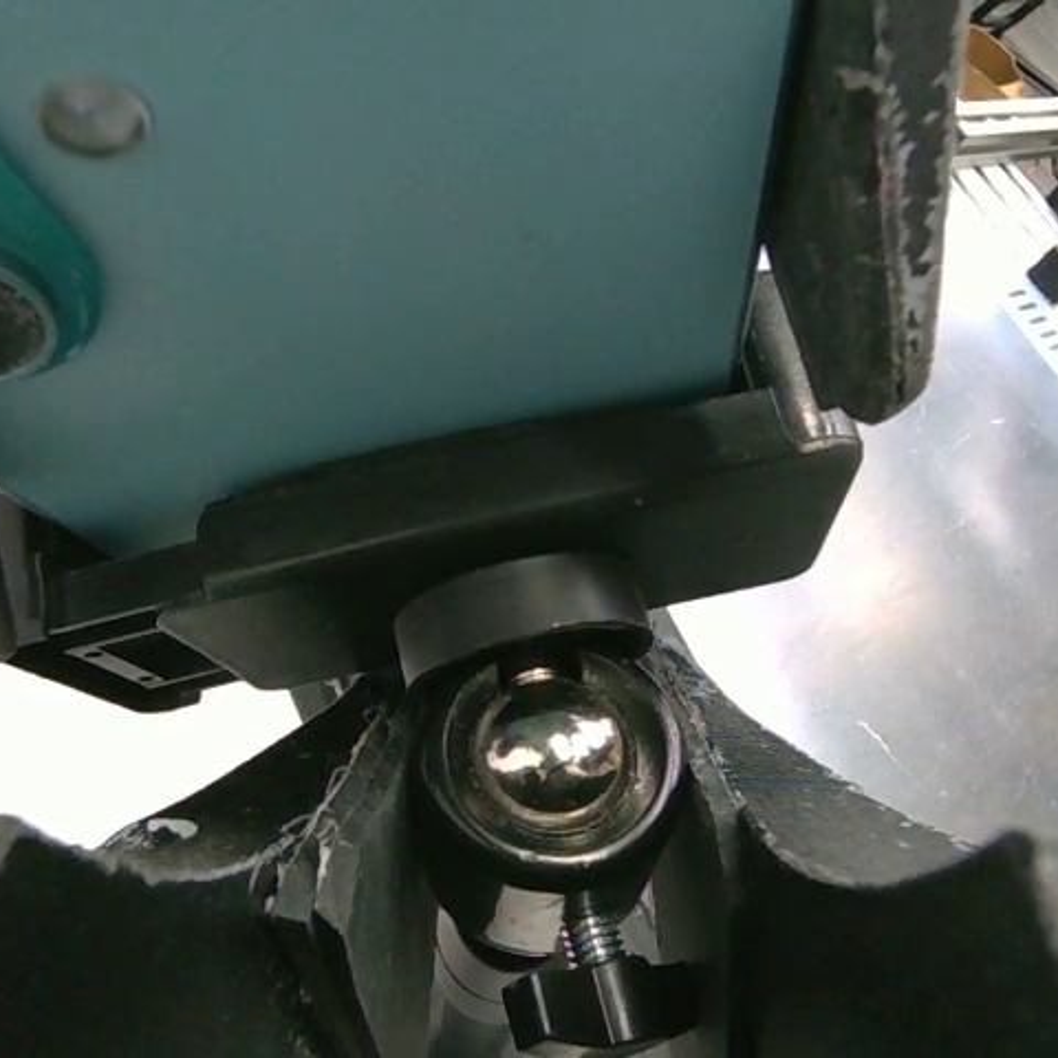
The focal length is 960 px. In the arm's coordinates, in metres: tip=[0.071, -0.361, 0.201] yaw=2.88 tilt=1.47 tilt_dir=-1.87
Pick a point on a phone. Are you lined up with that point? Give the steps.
Phone: pixel (192, 247)
Going straight down, the gripper lands at: (549, 656)
Gap right in the image ≈ -0.053 m
Gap up in the image ≈ -0.015 m (measured in the arm's xy plane; from this camera angle, the point appears above the landing spot)
Image right, in the arm's axes = (cos(yaw), sin(yaw)) = (cos(2.88), sin(2.88)) = (-0.966, 0.259)
Image up, in the arm's axes = (-sin(yaw), cos(yaw)) = (-0.259, -0.966)
Move = gap right · image right + gap up · image up = -0.053 · (-0.966, 0.259) + (-0.015) · (-0.259, -0.966) = (0.055, 0.001) m
Goal = tip + move = (0.071, -0.361) + (0.055, 0.001) = (0.126, -0.360) m
Distance to move = √(0.055² + 0.001²) = 0.055 m
Lined up (within 0.02 m)? 0.055 ≥ 0.02, so no
